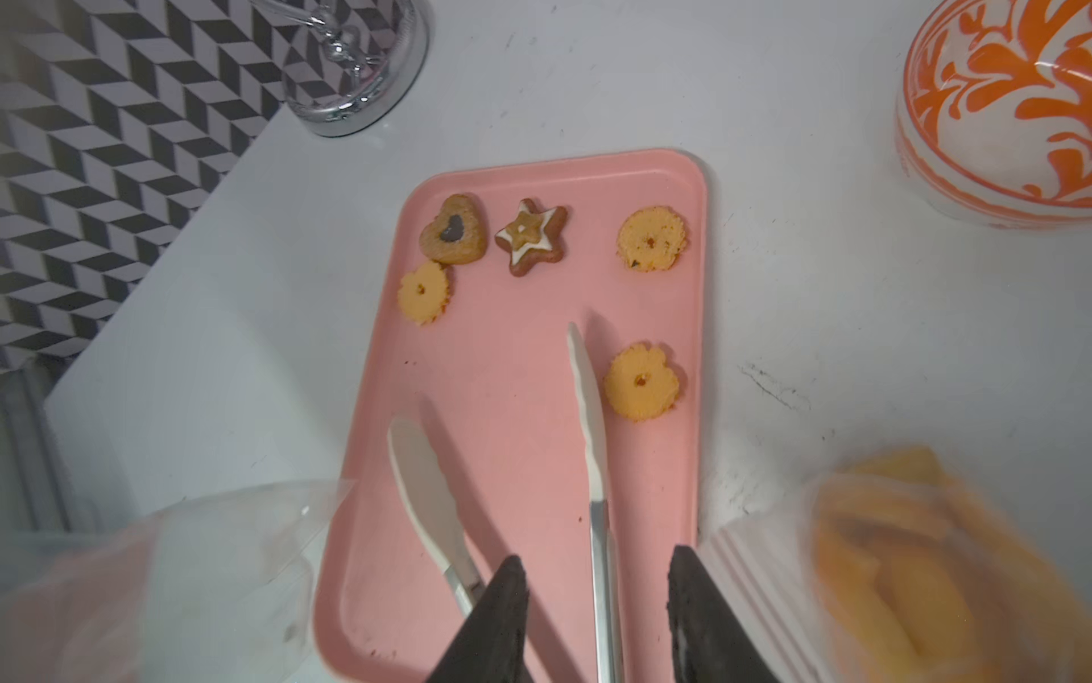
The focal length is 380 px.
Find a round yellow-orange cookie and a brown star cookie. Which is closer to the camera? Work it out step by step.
Round yellow-orange cookie: at (638, 382), depth ≈ 21.4 cm
Brown star cookie: at (529, 238), depth ≈ 24.9 cm
Compare the depths: 21.4 < 24.9
Closer: round yellow-orange cookie
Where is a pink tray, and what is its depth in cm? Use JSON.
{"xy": [472, 373], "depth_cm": 24.8}
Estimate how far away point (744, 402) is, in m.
0.201
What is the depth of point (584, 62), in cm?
30.2
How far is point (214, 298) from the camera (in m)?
0.342
